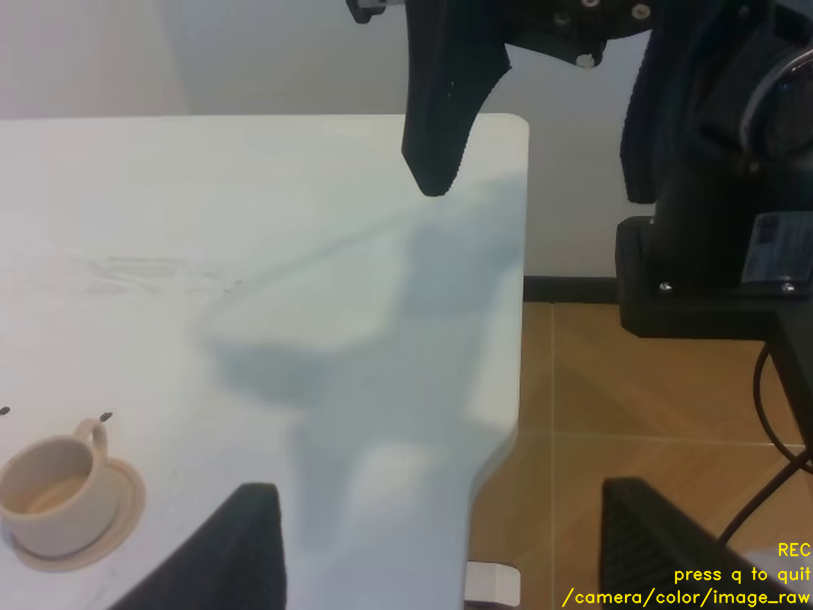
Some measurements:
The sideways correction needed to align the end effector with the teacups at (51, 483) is 0.186 m left.
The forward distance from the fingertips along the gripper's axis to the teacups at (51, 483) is 0.227 m.
